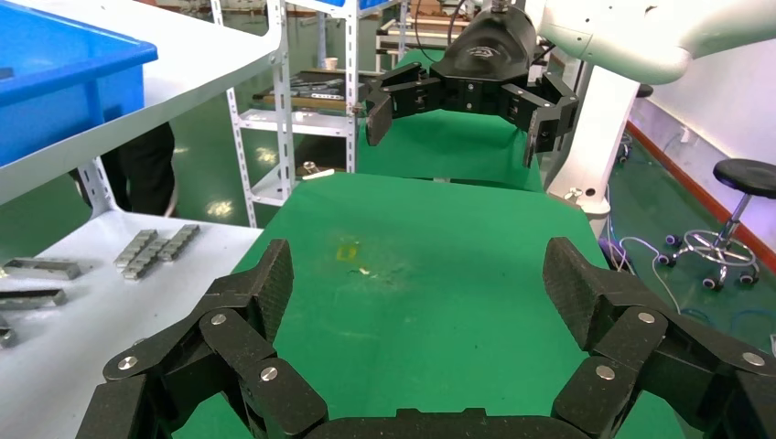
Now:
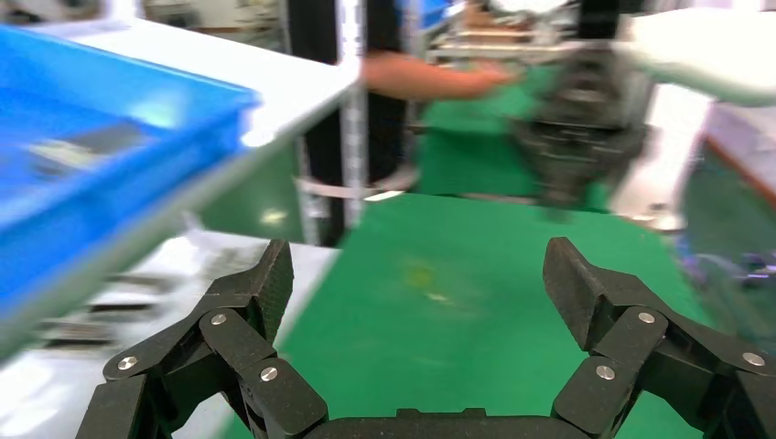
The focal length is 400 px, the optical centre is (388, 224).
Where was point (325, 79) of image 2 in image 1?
[247, 46]
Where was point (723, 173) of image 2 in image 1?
[649, 163]
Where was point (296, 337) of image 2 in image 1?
hidden
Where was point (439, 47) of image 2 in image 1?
[386, 32]
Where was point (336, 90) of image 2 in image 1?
[258, 57]
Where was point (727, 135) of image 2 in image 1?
[653, 127]
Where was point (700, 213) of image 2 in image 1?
[629, 200]
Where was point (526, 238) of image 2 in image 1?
[457, 214]
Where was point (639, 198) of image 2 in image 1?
[571, 183]
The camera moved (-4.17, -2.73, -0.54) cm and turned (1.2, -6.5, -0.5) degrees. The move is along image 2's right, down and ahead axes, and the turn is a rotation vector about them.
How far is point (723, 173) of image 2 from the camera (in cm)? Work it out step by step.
Same point in image 1: (649, 163)
Lens distortion: small
Without the rotation = (649, 163) rotated by (-1.2, 6.5, 0.5) degrees = (719, 169)
Parallax in x = 719 − 723 = -4 px, too small to triangulate
Depth ≈ 282.4 cm
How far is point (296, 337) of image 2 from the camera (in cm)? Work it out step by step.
Same point in image 1: hidden, so can't triangulate
Depth ≈ 54.4 cm
